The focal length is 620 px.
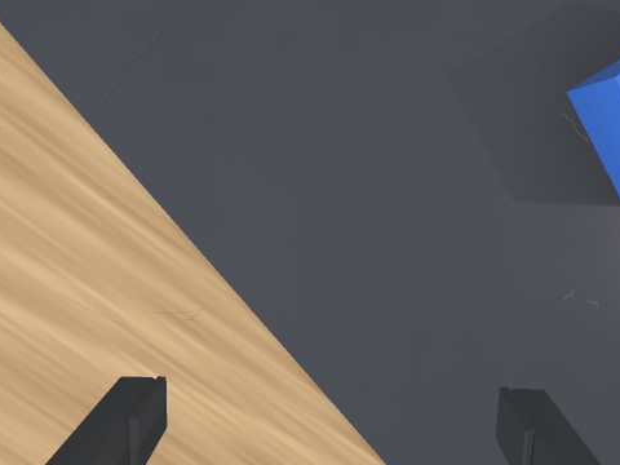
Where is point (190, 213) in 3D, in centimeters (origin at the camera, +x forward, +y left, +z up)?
(22.7, 4.3, 0.7)

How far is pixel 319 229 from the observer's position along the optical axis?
232 mm

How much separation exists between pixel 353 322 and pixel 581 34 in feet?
0.47

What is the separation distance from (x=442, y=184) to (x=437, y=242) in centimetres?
2.3

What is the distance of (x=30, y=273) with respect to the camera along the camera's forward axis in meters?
0.22

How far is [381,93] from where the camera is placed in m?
0.23

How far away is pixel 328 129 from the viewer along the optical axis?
230 millimetres

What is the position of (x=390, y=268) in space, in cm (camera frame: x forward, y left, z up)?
(23.6, -3.1, -1.4)

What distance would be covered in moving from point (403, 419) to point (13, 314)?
5.88 inches

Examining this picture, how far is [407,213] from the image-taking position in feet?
0.77

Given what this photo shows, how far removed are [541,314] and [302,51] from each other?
139 mm

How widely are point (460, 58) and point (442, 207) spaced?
0.187 ft

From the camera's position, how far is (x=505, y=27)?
235 millimetres

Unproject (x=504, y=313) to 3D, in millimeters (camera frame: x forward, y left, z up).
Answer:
(243, -78, -32)

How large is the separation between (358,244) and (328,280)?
0.058 ft

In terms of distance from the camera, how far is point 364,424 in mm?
240

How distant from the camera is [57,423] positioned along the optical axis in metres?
0.23

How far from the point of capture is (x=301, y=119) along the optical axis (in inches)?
9.00
